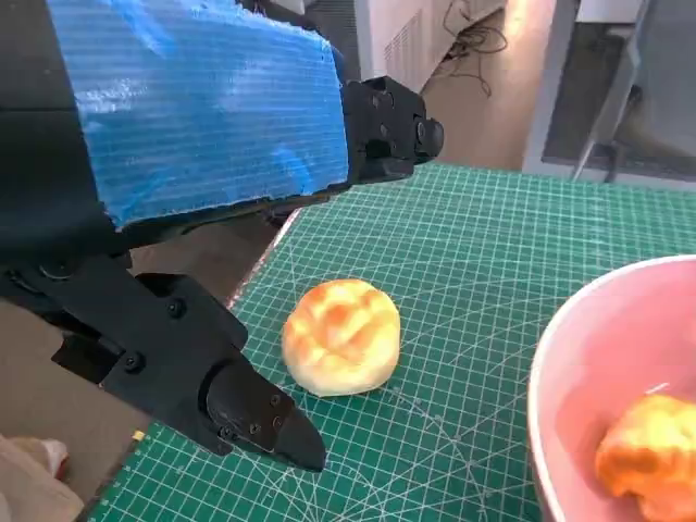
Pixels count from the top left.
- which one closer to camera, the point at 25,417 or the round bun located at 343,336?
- the round bun located at 343,336
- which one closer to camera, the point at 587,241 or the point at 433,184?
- the point at 587,241
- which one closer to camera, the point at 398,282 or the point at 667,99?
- the point at 398,282
